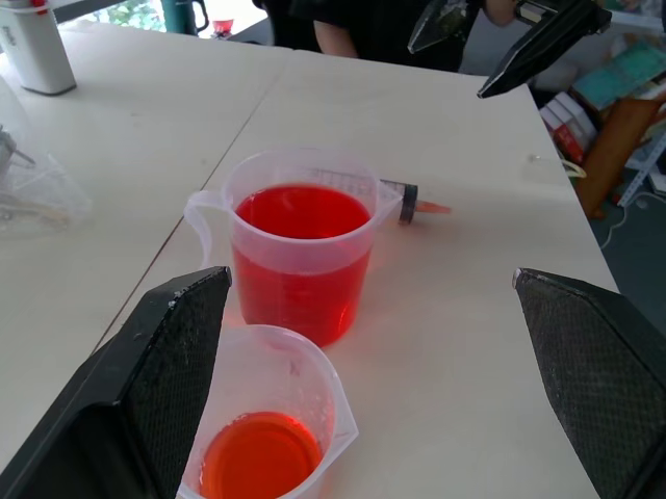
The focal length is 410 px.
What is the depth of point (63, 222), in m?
0.33
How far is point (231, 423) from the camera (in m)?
0.21
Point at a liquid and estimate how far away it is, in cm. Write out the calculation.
Location: (258, 458)
Edges: (204, 455), (321, 455)
Span in the image = 321 - 204 = 117 px
True span ≈ 5.9 cm
Distance = focal length * true span / span in the image = 410 * 5.9 / 117 = 20.7 cm
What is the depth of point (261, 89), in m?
0.56
